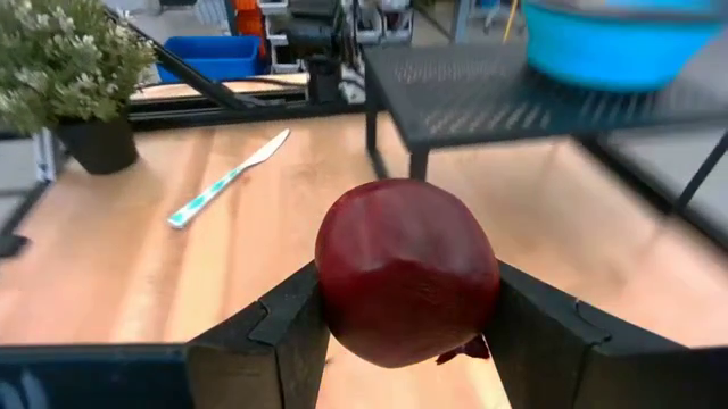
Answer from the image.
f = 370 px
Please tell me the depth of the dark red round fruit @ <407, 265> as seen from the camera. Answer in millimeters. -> From the viewpoint of this photo, the dark red round fruit @ <407, 265> is 78 mm away.
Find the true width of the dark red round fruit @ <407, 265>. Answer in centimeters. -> For the dark red round fruit @ <407, 265>, the width is 4.1 cm.
